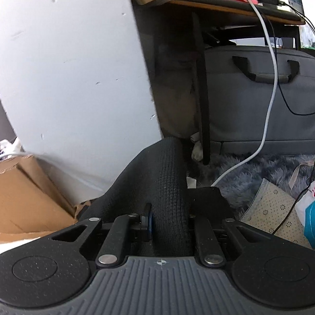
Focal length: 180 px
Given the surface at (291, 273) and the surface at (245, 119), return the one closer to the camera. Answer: the surface at (291, 273)
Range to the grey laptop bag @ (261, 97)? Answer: 37.4 cm
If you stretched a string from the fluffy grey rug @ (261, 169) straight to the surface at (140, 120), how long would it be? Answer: 31.4 cm
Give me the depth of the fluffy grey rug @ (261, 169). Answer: 38.5 cm
